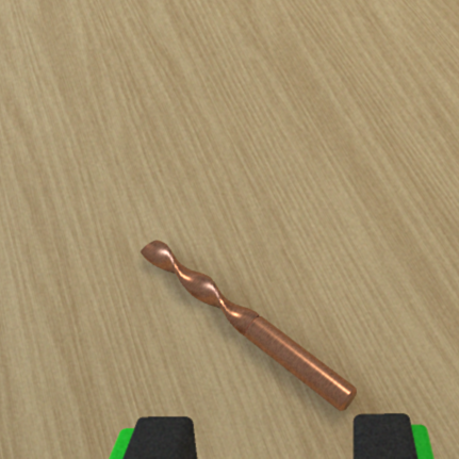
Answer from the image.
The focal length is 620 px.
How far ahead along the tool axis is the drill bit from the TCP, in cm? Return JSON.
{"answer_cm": 11.6}
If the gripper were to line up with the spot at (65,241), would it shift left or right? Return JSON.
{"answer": "left"}
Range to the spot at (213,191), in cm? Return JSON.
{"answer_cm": 30.2}
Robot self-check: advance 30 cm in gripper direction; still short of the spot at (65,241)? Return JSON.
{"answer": false}
